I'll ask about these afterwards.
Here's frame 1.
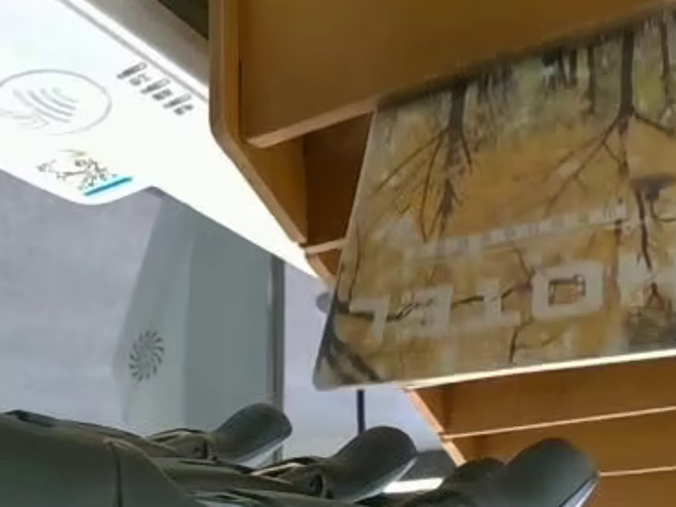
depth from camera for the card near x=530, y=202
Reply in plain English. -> Roughly 114 millimetres from the viewpoint.
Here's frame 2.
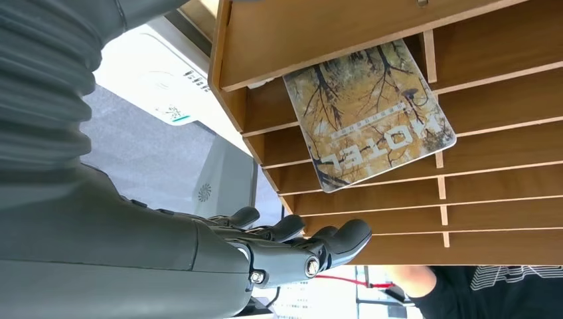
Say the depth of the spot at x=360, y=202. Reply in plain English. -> About 191 millimetres from the camera.
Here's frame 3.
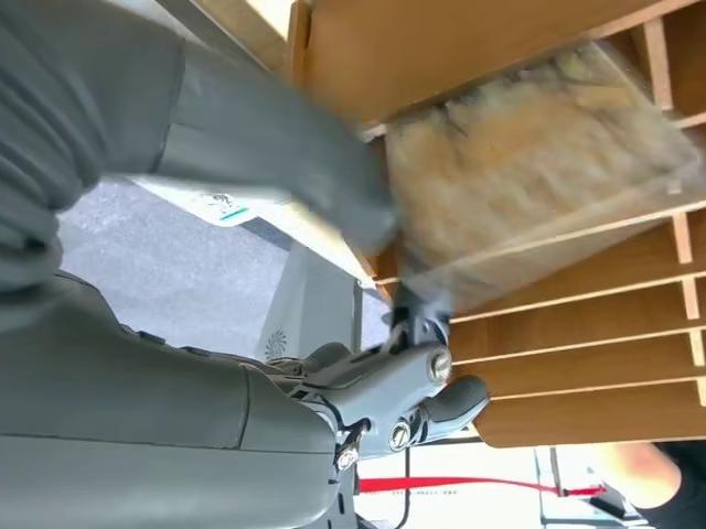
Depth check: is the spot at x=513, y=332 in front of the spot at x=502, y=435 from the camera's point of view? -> yep
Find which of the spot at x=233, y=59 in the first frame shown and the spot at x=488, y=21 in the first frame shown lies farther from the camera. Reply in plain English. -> The spot at x=233, y=59 in the first frame shown is deeper.
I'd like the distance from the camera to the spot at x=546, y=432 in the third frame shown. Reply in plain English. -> I'd say 204 millimetres.
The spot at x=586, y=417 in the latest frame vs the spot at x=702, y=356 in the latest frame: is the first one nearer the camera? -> nope
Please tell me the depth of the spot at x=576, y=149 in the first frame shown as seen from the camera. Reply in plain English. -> About 114 millimetres.
